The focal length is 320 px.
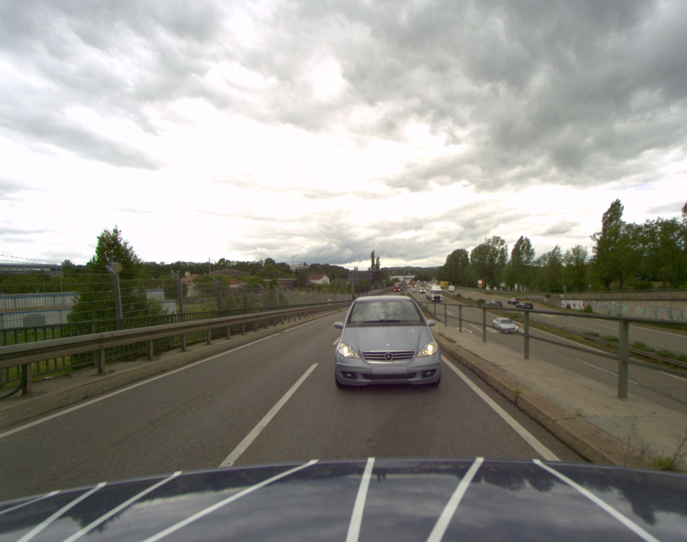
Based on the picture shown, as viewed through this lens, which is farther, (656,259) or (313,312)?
(656,259)

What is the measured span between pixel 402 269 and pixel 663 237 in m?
42.1

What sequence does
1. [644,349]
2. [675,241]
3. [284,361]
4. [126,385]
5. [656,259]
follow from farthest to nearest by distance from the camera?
[656,259], [675,241], [644,349], [284,361], [126,385]

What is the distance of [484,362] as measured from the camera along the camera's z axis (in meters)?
6.69

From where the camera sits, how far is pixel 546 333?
1302 inches

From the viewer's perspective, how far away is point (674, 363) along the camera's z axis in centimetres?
1882

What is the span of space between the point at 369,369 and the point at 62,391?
5467mm

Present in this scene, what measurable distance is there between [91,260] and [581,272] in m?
91.4

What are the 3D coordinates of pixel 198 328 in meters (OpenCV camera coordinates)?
(-4.18, 1.72, 9.69)

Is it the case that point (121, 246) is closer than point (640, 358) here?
Yes

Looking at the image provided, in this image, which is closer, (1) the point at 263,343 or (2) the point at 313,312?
(1) the point at 263,343

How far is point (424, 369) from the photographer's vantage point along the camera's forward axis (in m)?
4.72

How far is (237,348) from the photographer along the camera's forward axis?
1095 cm

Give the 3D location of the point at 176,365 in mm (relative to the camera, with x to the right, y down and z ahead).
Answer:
(-3902, 2276, 7831)

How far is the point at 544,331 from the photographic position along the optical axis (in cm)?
3439

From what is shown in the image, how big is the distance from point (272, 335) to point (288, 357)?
557 cm

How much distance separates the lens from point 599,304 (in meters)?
47.1

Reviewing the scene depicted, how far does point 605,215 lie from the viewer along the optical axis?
65.0 m

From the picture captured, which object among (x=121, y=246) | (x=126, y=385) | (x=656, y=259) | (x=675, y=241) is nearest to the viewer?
(x=126, y=385)

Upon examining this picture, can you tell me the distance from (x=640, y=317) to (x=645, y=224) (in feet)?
55.3

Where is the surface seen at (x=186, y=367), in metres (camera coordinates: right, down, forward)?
(-3.81, 2.39, 8.10)

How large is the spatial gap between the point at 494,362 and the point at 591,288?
82934 mm

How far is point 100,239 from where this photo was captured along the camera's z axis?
38.5 feet
